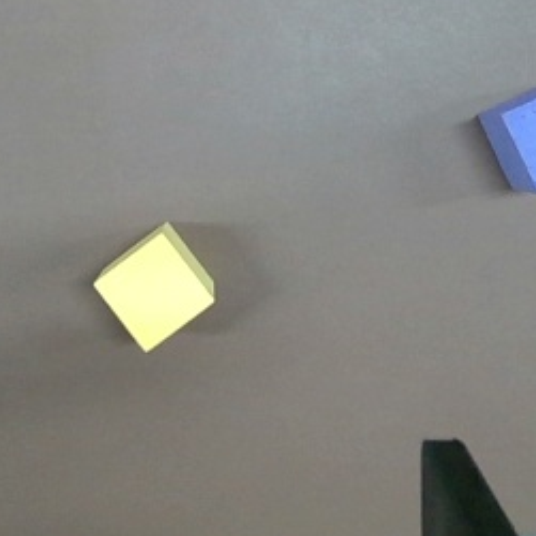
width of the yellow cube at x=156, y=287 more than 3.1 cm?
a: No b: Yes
b
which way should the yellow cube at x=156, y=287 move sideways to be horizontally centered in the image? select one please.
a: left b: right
b
